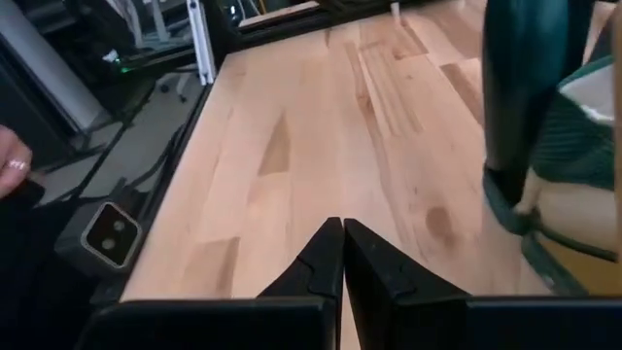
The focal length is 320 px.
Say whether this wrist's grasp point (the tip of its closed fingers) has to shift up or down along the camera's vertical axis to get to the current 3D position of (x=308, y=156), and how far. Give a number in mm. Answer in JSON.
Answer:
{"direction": "up", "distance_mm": 38}

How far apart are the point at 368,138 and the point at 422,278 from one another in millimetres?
255

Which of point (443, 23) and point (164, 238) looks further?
point (443, 23)

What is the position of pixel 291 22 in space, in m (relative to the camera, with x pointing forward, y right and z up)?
(0.573, -0.048, 0.279)

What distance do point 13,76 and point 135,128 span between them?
2.420 ft

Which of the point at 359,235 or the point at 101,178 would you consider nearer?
the point at 359,235

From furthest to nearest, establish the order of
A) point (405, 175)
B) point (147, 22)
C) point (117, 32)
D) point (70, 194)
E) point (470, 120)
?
point (147, 22)
point (70, 194)
point (117, 32)
point (470, 120)
point (405, 175)

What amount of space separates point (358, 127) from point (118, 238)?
240mm

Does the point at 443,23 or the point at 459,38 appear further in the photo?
the point at 443,23

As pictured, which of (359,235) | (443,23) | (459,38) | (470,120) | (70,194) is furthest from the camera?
(70,194)

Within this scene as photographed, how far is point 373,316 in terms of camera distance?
0.229 ft

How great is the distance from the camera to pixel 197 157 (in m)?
0.360

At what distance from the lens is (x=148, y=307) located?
0.111ft

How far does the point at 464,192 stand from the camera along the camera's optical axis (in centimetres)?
23.8

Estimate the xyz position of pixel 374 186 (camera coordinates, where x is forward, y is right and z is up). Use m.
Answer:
(0.264, 0.048, -0.009)

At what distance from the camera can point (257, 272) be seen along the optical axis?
232 mm

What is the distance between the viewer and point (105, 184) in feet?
6.336

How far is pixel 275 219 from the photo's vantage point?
0.266m

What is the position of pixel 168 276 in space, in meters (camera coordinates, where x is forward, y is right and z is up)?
(0.250, -0.119, -0.080)

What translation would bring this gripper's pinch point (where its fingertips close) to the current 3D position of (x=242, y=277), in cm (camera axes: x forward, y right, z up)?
(12.3, -6.6, -5.7)

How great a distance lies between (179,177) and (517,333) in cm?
35.2

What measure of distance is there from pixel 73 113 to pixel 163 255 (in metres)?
2.954

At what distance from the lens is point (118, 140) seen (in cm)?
231.9

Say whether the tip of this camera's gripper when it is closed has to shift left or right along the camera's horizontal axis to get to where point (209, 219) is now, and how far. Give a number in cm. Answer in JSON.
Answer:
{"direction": "left", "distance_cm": 10.8}

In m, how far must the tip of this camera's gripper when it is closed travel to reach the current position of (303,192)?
0.171

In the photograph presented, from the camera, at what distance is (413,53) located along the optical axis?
16.19 inches

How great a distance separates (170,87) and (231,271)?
2938mm
